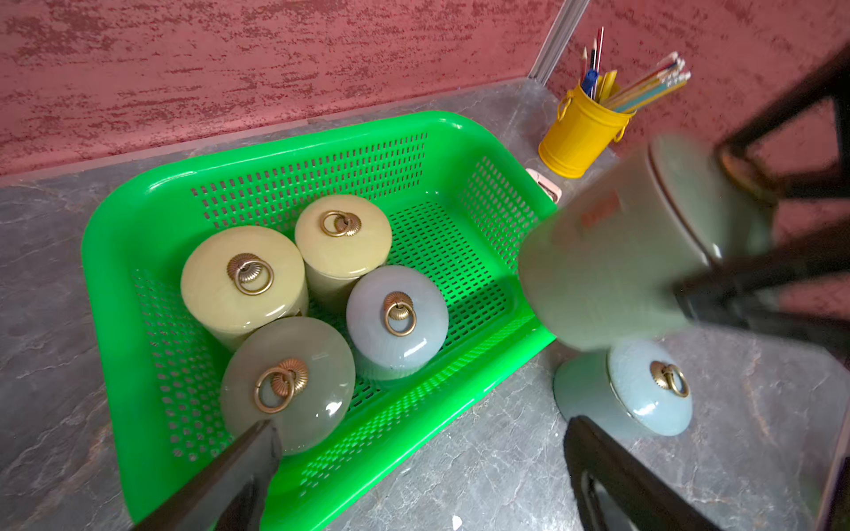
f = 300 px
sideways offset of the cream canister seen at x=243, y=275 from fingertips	left 12.4cm
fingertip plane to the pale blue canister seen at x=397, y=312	12.2cm
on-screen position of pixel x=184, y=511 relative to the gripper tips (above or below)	below
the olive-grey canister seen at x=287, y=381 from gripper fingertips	12.0cm
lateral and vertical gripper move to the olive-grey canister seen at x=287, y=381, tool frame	left 8.2cm, down 5.4cm
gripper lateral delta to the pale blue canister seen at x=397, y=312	left 1.8cm
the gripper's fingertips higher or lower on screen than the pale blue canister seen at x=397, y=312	lower
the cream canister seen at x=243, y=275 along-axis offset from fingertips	12.0cm
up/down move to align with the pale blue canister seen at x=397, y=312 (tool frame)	down 4.4cm
